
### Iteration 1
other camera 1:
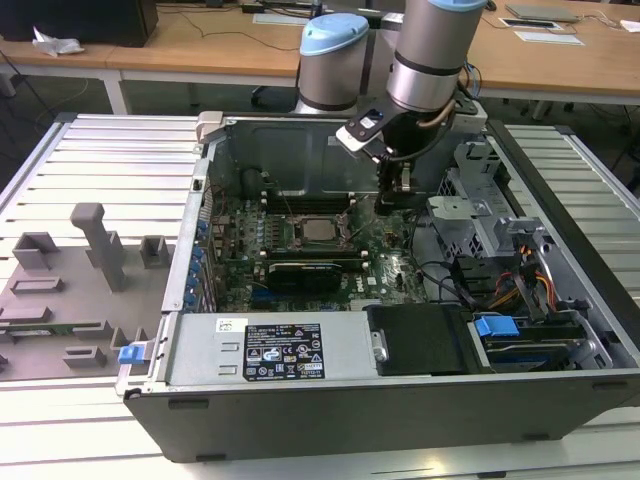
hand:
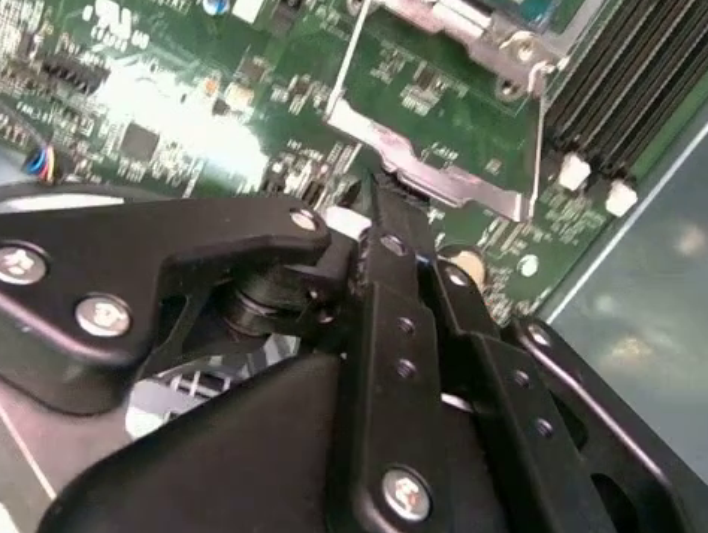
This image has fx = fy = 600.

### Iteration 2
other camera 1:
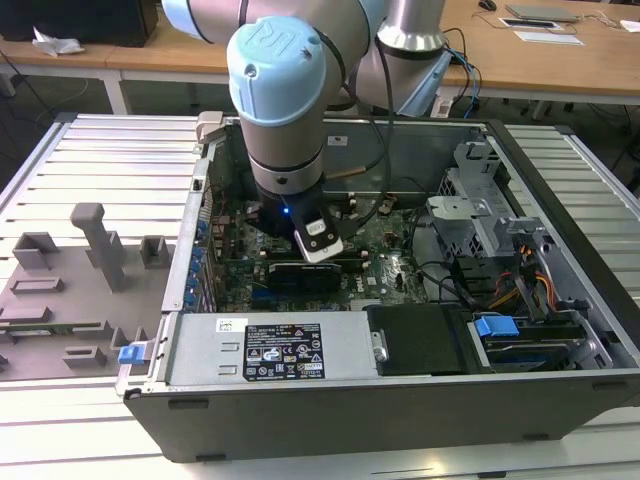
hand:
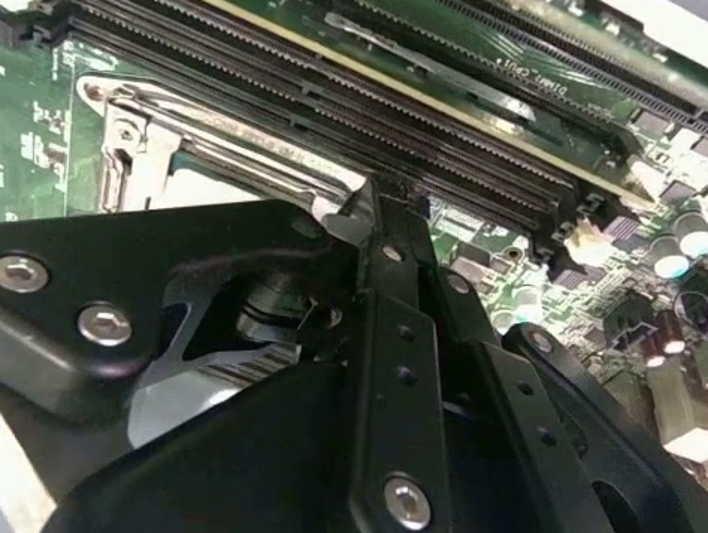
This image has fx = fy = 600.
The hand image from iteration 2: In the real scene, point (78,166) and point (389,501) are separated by 157 millimetres, point to point.
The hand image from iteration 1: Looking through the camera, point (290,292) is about 110 millimetres away.
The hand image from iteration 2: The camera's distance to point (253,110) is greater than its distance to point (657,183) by 24 millimetres.
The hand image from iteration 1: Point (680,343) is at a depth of 227 millimetres.
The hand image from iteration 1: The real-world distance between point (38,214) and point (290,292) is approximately 46 millimetres.
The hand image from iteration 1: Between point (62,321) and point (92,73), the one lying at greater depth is point (92,73).
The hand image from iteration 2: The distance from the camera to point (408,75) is 120 millimetres.
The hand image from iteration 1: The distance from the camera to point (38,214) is 77 millimetres.
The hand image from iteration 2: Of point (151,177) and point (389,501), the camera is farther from point (151,177).
